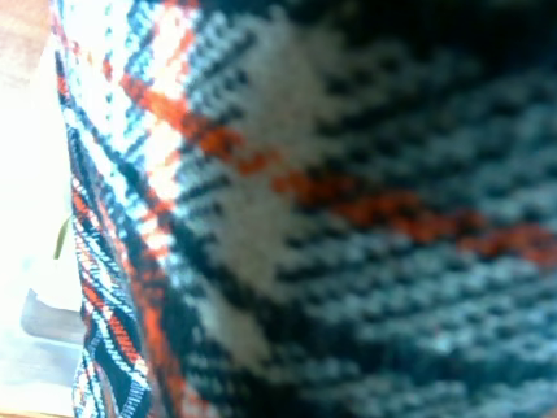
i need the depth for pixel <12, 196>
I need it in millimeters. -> 386 millimeters.
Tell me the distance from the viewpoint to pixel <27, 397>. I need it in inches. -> 10 inches.
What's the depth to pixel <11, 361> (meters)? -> 0.28 meters.
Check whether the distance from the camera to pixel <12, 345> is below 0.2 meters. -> No.
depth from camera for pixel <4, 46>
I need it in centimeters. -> 40 centimeters.
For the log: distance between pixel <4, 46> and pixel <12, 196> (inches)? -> 6 inches.
